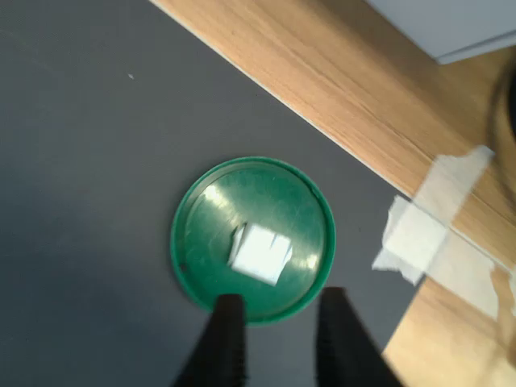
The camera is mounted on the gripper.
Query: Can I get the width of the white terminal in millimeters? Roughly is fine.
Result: 28mm.
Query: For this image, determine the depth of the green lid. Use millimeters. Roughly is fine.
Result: 249mm.
